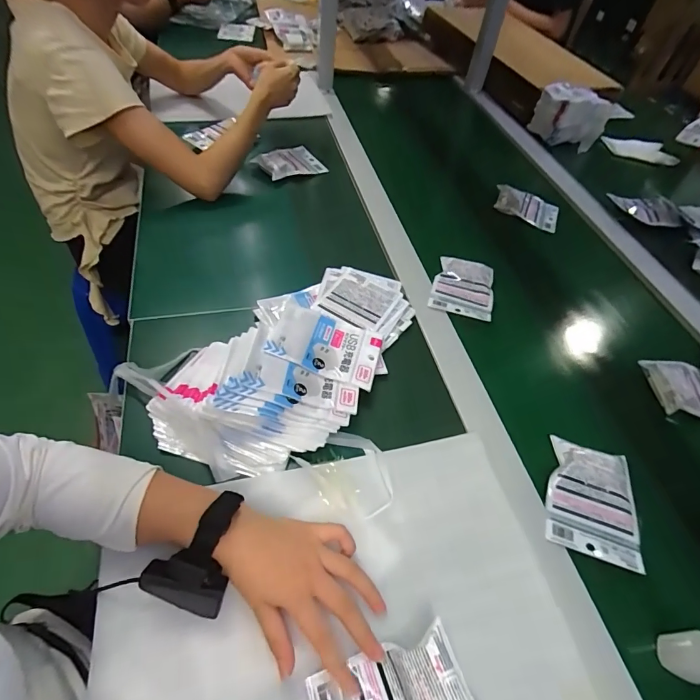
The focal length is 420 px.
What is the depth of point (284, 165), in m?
0.834
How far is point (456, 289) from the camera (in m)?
0.662
